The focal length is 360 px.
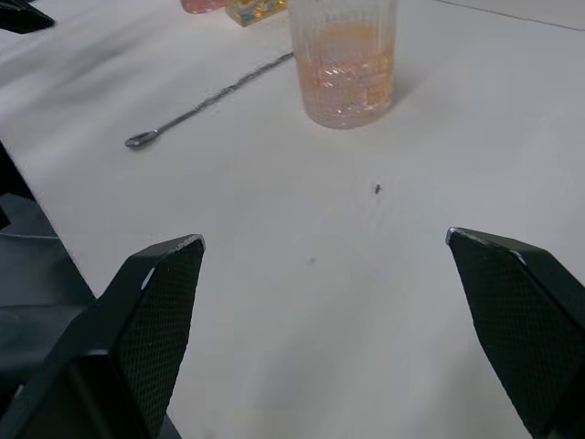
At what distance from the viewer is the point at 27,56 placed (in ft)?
1.39

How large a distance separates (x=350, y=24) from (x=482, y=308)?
0.591ft

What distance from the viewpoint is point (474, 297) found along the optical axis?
3.56 inches

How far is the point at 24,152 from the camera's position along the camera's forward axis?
0.997ft

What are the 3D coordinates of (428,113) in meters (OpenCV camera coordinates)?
(0.096, -0.073, 0.253)

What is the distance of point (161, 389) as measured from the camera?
0.07m

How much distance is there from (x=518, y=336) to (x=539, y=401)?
0.01 meters

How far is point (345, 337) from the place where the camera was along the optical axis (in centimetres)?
16.6

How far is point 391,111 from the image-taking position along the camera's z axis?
10.27 inches

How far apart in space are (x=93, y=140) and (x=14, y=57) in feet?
0.81

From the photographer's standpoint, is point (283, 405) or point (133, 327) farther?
point (283, 405)

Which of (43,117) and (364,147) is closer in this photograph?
(364,147)

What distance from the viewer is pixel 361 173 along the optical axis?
23.0 cm

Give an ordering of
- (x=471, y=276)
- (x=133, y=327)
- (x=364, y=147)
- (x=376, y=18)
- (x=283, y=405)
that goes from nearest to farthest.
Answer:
(x=133, y=327)
(x=471, y=276)
(x=283, y=405)
(x=376, y=18)
(x=364, y=147)

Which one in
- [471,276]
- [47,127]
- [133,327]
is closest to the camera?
[133,327]

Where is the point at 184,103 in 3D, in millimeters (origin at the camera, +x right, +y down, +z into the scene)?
(-94, -98, 309)

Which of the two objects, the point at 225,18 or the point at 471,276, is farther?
the point at 225,18

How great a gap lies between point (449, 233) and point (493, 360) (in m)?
0.04

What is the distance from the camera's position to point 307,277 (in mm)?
190

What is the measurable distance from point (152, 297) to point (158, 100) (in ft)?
0.97

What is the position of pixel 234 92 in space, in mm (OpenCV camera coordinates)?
(-50, -107, 308)

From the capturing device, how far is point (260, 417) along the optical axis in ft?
0.49
